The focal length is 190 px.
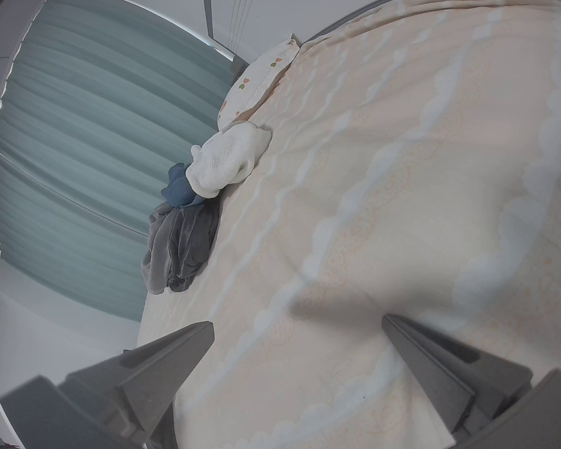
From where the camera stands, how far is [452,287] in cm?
5.5

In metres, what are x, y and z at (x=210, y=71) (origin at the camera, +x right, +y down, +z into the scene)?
(-0.556, -1.176, 1.160)

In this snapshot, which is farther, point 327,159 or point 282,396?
point 327,159

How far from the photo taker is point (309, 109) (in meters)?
0.236

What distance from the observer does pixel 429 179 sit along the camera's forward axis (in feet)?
0.253

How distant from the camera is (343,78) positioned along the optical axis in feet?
0.661

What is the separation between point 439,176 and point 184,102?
1.684m

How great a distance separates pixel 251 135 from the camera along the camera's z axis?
0.944 ft

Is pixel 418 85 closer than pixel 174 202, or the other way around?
pixel 418 85

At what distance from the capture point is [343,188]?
0.125 m

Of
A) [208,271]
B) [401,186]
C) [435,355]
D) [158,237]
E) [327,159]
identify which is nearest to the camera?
[435,355]

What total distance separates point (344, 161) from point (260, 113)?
0.442 metres

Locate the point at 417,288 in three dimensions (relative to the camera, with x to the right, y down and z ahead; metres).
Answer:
(0.061, 0.029, 0.068)

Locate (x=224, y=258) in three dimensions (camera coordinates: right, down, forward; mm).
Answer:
(-76, 46, 247)

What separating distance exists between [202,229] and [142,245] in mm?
1906

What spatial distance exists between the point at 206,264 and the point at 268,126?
286 mm

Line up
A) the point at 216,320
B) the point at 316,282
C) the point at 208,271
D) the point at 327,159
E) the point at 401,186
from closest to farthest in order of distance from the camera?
the point at 401,186
the point at 316,282
the point at 327,159
the point at 216,320
the point at 208,271

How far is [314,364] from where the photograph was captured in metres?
0.086

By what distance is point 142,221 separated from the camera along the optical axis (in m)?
1.574

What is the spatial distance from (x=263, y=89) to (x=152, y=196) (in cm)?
146.9

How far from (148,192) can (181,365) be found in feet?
6.033

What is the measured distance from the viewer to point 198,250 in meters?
0.294

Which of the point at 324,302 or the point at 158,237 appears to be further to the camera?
the point at 158,237
